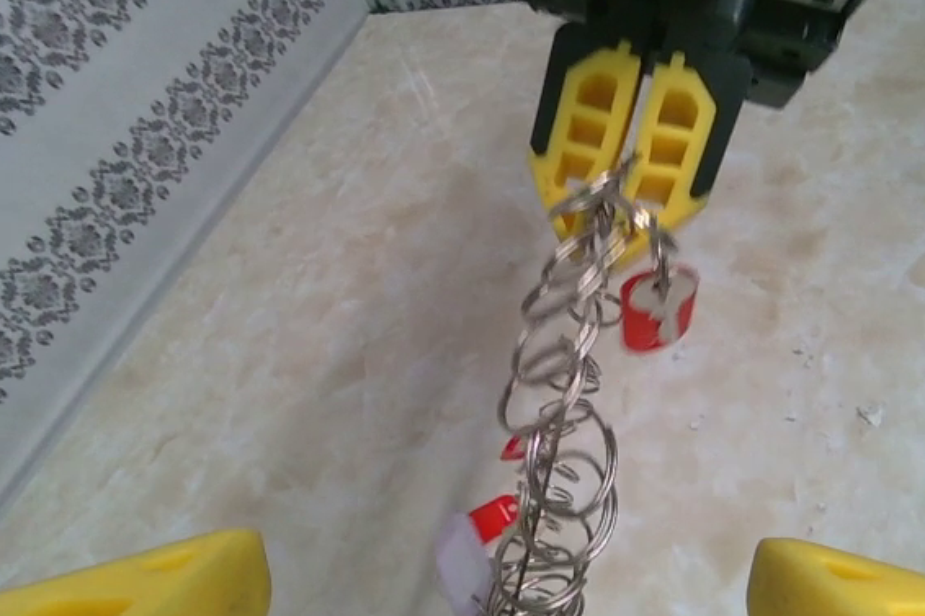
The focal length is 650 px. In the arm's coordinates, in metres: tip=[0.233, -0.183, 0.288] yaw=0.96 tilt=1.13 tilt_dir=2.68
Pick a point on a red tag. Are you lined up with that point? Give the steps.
Red tag: pixel (494, 515)
Going straight down, the gripper lands: below the image
Error right in the image ≈ -0.089 m
Error up in the image ≈ 0.118 m
Image right, in the arm's axes = (cos(yaw), sin(yaw)) = (cos(0.96), sin(0.96)) = (0.574, 0.819)
Image up, in the arm's axes = (-sin(yaw), cos(yaw)) = (-0.819, 0.574)
Move = error right * image right + error up * image up = -0.089 * (0.574, 0.819) + 0.118 * (-0.819, 0.574) = (-0.148, -0.005) m
Goal = tip + move = (0.233, -0.183) + (-0.148, -0.005) = (0.085, -0.188) m
Length of the move = sqrt((-0.148)^2 + (-0.005)^2) = 0.148 m
Lined up (within 0.02 m)? 0.148 >= 0.02, so no
